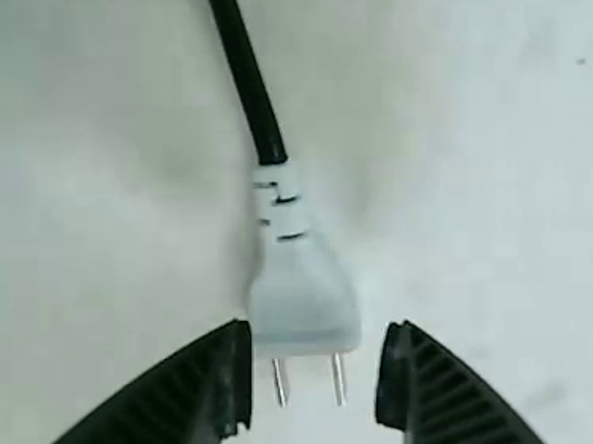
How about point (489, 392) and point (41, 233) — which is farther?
point (41, 233)

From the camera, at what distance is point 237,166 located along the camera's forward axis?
5.17 inches

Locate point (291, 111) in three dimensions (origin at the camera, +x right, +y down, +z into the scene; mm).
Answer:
(-1, -19, 125)

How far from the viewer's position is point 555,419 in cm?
14.8

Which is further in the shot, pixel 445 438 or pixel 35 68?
pixel 35 68

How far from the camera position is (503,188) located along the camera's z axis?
12.6cm

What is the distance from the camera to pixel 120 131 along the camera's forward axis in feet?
0.43

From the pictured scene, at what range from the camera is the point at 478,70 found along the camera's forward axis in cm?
11.8

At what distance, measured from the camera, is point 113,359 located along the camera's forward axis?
15.7 cm

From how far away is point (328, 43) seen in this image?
0.12 metres

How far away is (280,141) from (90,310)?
0.06 metres

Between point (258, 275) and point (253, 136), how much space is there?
2.8 centimetres

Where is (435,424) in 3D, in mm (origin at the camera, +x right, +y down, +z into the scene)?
(20, 29, 102)

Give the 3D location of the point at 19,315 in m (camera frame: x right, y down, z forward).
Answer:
(-0.060, 0.020, 0.155)

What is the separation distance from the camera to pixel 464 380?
111mm

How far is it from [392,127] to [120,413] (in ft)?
0.21

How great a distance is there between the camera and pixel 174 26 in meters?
0.12

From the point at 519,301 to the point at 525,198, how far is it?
0.02 metres

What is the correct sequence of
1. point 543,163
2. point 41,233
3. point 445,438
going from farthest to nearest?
point 41,233
point 543,163
point 445,438

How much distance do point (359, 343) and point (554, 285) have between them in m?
0.04

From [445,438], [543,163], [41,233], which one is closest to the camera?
[445,438]

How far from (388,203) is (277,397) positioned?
0.175 feet
